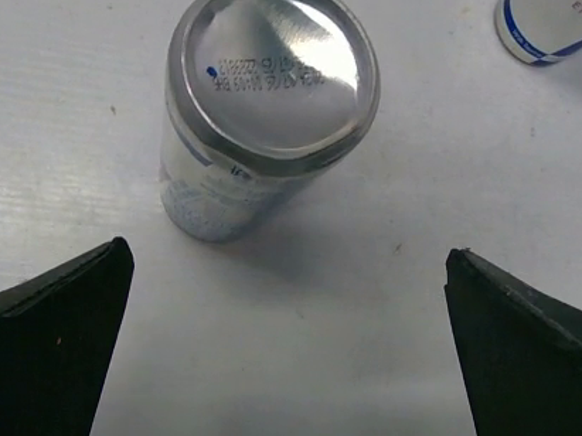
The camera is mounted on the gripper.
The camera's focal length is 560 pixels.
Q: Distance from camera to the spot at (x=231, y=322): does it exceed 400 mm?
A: no
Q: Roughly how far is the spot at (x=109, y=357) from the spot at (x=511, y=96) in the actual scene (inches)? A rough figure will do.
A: ~10 in
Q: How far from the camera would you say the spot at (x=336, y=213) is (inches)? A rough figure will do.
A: I'd estimate 11 in.
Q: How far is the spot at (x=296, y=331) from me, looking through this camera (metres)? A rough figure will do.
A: Its depth is about 0.25 m.
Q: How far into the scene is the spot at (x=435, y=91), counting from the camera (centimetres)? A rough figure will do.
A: Somewhere near 29 cm.
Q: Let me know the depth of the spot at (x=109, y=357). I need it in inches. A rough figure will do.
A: Roughly 5 in from the viewpoint.
